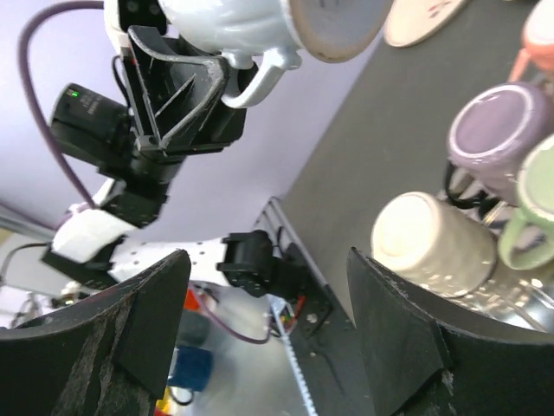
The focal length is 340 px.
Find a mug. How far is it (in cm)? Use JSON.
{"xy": [424, 238], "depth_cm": 30.4}
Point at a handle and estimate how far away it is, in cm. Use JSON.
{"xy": [278, 61], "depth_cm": 17.0}
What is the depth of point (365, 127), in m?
0.620
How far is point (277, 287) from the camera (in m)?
0.540
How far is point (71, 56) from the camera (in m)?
0.615
